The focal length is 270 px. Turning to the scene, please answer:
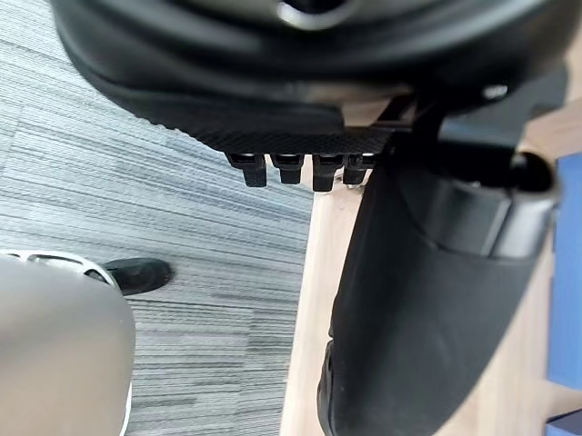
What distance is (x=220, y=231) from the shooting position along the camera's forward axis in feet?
2.009

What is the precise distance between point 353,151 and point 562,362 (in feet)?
1.499

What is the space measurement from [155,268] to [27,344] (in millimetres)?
424

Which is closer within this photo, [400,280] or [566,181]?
[400,280]

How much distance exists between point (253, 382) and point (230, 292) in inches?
8.56

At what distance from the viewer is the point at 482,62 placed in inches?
1.65

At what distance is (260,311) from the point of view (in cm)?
64.3

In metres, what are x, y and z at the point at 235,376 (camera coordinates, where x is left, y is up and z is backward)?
(0.152, -0.324, -0.605)

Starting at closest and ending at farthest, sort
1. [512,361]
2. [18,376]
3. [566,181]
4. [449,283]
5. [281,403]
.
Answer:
[449,283], [18,376], [512,361], [566,181], [281,403]

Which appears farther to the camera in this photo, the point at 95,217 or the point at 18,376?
the point at 95,217

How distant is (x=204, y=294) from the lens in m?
0.587

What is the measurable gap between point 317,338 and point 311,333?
0.059 ft

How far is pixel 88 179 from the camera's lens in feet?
1.657

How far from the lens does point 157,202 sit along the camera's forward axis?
1.826 ft

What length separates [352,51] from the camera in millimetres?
41

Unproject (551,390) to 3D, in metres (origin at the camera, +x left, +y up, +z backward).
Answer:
(-0.327, -0.209, -0.349)

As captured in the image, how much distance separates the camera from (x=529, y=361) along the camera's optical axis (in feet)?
1.075

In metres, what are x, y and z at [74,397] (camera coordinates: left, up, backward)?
(0.131, -0.095, -0.153)

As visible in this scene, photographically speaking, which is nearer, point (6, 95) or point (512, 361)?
point (512, 361)

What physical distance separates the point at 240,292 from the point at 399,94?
24.43 inches

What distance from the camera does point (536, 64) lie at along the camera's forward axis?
0.043 meters

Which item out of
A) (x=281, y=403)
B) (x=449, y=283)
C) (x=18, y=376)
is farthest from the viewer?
(x=281, y=403)

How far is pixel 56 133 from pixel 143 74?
0.624m
